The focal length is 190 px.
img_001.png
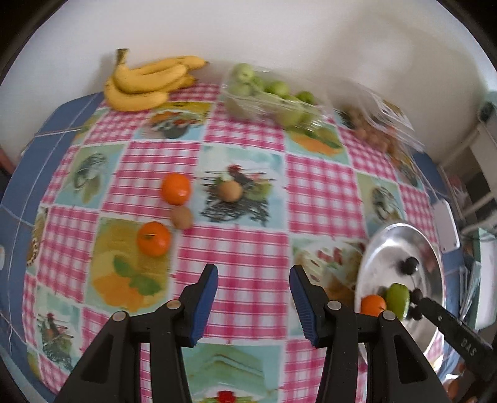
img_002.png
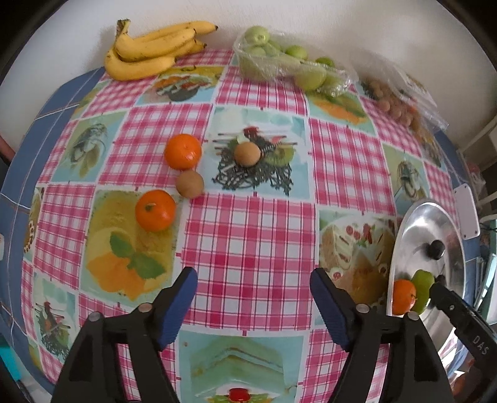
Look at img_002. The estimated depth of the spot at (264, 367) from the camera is 0.136 meters.
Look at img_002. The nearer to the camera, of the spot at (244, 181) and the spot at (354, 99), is the spot at (244, 181).
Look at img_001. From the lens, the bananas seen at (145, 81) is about 0.237 meters away.
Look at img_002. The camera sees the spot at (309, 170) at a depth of 0.199 meters.
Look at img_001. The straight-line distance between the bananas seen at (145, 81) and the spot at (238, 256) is 0.338 meters.
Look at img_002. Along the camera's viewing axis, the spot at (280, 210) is 0.181 meters out.
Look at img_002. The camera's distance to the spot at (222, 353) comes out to 0.137 meters.
